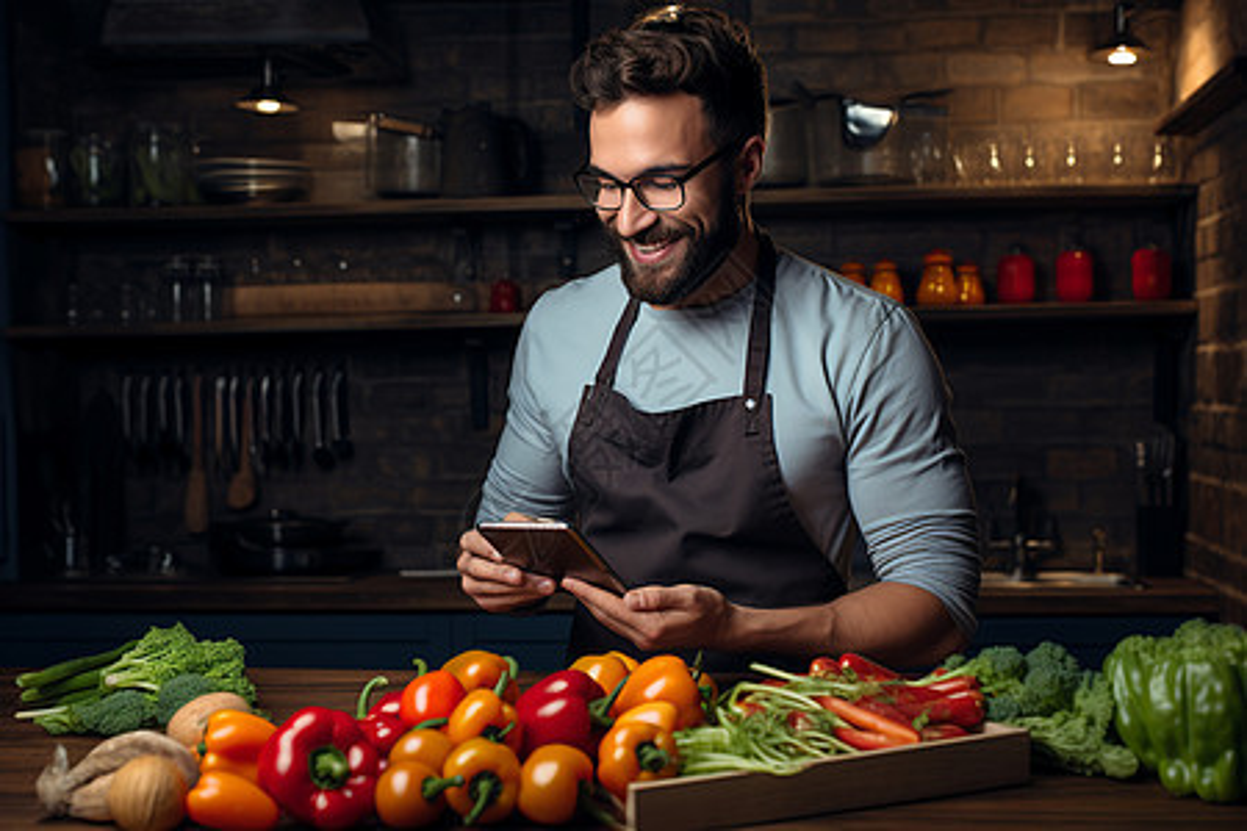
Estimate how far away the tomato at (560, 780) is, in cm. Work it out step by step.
Edges: (555, 744), (555, 825)
Real span ≈ 7.7 cm
Apparent span = 825 - 744 = 81 px
Focal length ≈ 1360 px
Depth = focal length · real span / apparent span = 1360 · 7.7 / 81 = 129.3 cm
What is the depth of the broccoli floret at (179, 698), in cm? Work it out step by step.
Edges: (156, 722), (214, 682)
Real span ≈ 9.0 cm
Apparent span = √((214 - 156)² + (722 - 682)²) = 70 px
Depth = focal length · real span / apparent span = 1360 · 9.0 / 70 = 174.9 cm
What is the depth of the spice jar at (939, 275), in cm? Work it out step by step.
Edges: (937, 249), (937, 306)
Real span ≈ 16.9 cm
Apparent span = 306 - 249 = 57 px
Depth = focal length · real span / apparent span = 1360 · 16.9 / 57 = 403.2 cm
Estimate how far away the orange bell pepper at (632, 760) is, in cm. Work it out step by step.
Edges: (597, 759), (678, 759)
Real span ≈ 7.7 cm
Apparent span = 678 - 597 = 81 px
Depth = focal length · real span / apparent span = 1360 · 7.7 / 81 = 129.3 cm
